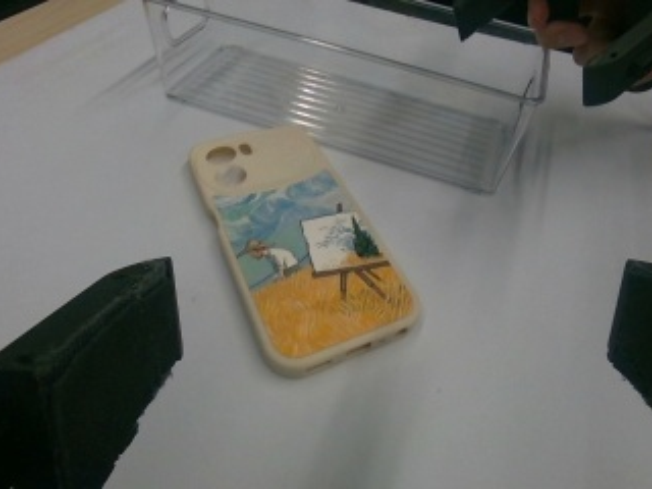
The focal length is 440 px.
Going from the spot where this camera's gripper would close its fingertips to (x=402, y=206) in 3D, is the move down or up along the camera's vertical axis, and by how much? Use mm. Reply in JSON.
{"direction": "up", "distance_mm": 31}

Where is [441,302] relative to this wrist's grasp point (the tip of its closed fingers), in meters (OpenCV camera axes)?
(0.045, 0.023, 0.120)

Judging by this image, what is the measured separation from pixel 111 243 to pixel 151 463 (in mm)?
120

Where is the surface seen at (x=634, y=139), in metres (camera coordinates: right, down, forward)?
(0.253, -0.086, 0.345)

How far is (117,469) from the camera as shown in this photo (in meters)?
0.17

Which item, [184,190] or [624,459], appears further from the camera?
[184,190]

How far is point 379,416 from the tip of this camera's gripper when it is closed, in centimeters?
10.6

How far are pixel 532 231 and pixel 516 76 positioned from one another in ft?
0.65

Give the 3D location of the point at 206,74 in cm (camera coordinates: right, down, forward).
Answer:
(-9.4, -13.5, 35.7)

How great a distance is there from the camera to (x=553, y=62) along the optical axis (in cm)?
41.8

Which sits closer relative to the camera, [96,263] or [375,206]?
[96,263]

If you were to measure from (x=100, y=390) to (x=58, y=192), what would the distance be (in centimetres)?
24.2

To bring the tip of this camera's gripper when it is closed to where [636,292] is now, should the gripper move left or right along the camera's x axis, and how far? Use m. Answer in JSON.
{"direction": "right", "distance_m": 0.040}

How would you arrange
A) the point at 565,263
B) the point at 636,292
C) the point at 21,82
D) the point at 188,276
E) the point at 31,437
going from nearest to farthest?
the point at 31,437 → the point at 636,292 → the point at 188,276 → the point at 565,263 → the point at 21,82

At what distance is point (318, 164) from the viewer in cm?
28.2

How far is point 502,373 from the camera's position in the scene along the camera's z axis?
0.21 metres

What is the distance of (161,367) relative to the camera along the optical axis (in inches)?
3.26

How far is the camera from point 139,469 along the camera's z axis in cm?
17.6

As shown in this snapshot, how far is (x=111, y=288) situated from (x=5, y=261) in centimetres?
20.3

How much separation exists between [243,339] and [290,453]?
57mm

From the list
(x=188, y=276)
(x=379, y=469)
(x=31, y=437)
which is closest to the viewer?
(x=31, y=437)

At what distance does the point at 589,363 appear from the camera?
0.707 ft

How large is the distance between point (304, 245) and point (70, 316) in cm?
17.1

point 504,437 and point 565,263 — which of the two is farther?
point 565,263

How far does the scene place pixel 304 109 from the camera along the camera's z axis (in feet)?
1.10

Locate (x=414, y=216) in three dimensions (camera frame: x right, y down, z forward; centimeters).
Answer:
(5.5, -1.7, 27.3)

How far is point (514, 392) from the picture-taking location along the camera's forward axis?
20.4 centimetres
